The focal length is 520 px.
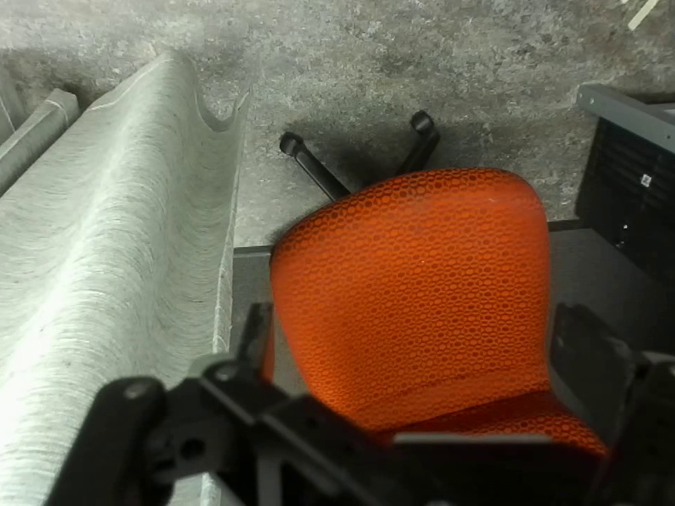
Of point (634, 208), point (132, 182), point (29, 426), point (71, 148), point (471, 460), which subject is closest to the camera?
point (471, 460)

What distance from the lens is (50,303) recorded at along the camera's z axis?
16.21 inches

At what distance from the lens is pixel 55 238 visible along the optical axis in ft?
2.220

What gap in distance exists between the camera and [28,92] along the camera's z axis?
1.210 m

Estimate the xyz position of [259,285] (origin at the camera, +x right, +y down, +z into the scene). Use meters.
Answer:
(-0.232, 0.097, 1.524)

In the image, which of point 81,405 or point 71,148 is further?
point 71,148

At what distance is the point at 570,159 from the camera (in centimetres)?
148.5

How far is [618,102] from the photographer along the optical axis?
1.259 meters

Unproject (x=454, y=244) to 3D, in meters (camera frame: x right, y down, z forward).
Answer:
(0.204, -0.015, 0.917)

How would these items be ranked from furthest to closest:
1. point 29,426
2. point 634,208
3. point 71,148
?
point 634,208 > point 71,148 > point 29,426

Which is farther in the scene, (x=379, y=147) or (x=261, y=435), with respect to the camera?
(x=379, y=147)

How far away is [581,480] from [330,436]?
42 mm

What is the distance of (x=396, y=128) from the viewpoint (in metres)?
1.386

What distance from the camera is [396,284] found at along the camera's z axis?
3.068 feet

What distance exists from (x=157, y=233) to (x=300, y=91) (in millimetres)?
848

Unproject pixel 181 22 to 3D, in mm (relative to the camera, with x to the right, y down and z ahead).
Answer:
(-359, -532, 1174)

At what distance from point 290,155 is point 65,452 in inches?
43.90

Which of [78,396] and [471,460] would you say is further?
[78,396]

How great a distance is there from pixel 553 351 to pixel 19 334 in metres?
0.508

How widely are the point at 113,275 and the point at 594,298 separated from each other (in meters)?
1.508

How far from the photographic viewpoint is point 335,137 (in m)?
1.379

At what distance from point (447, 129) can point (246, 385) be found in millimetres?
1379

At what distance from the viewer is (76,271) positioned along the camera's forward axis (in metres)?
0.438
